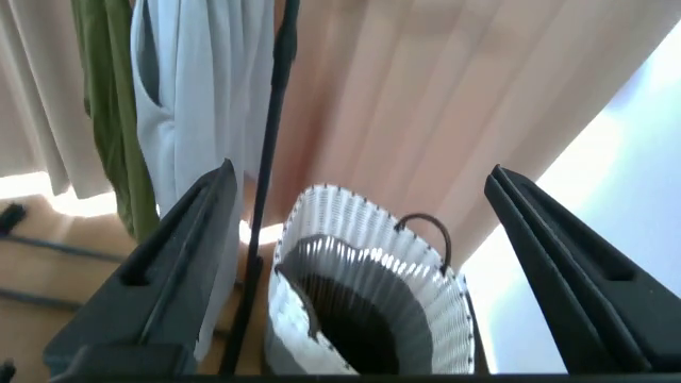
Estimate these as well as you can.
From where this photo was taken, how far away is pixel <602, 146> (m)? Format: JSON
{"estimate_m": 0.808}
Which object lies further away from the lens, pixel <420, 89> or pixel <350, 157>? Format: JSON
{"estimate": "pixel <350, 157>"}
Pixel <353, 206> or pixel <120, 238>, farther from camera? Format: JSON
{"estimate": "pixel <120, 238>"}
As seen in the photo, which lies farther from the camera: pixel <408, 120> or pixel <611, 82>? Format: JSON
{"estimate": "pixel <408, 120>"}
How far apart are pixel <120, 238> and pixel <353, 206> in real space, point to point (m)? Format: JSON
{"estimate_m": 0.700}
how far pixel <408, 120> from pixel <602, 146>
Give it in m. Format: JSON
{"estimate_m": 0.466}
